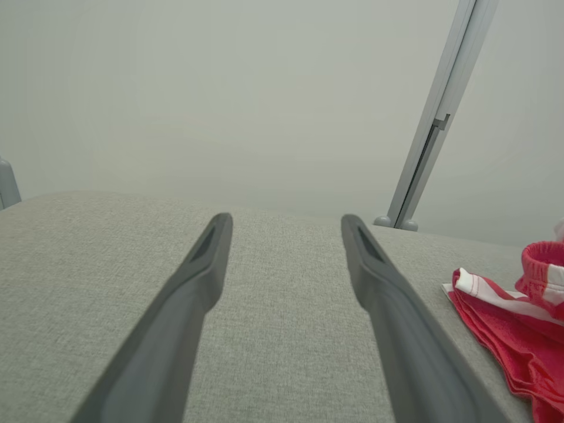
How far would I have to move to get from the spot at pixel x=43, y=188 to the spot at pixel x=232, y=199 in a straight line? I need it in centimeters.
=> 50.6
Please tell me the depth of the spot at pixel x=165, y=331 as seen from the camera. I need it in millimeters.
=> 64
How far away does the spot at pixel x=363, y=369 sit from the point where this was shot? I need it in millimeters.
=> 208
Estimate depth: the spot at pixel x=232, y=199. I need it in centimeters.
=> 72.9
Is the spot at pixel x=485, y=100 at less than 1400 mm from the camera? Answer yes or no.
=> Yes
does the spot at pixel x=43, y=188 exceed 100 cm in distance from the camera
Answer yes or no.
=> No
